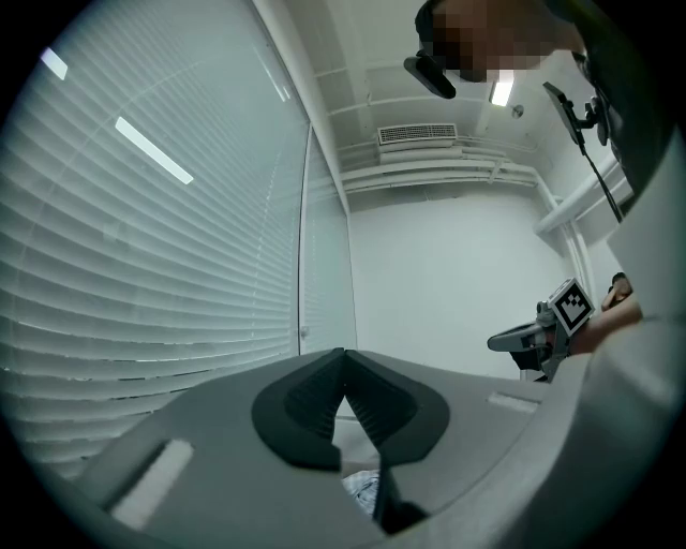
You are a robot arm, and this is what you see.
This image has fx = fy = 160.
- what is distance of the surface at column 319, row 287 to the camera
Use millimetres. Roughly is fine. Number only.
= 709
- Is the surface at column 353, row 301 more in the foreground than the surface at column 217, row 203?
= no
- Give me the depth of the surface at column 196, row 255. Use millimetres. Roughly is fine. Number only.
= 210
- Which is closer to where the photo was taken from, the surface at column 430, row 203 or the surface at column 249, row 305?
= surface at column 249, row 305
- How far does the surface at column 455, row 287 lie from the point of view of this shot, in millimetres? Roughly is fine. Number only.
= 1584
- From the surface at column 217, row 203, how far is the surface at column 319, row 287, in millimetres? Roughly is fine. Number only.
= 520
